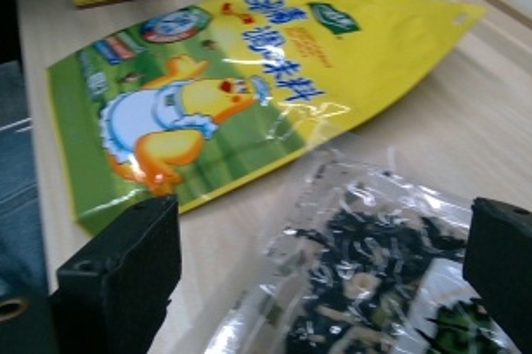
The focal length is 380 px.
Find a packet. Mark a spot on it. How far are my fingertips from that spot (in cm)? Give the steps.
Where the fingertips would meet: pixel (315, 209), depth ≈ 11.2 cm
Packet: pixel (194, 98), depth ≈ 17.7 cm
Forward = object depth - fingertip depth = 17.7 - 11.2 = 6.5 cm
Right of the fingertips ≈ -5.1 cm
Down from the fingertips ≈ -4.9 cm
Distance = √(forward² + right² + down²) = √(6.5² + (-5.1)² + (-4.9)²) = 9.6 cm
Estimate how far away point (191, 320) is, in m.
0.141
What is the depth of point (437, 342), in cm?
11.4
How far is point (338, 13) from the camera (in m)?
0.217
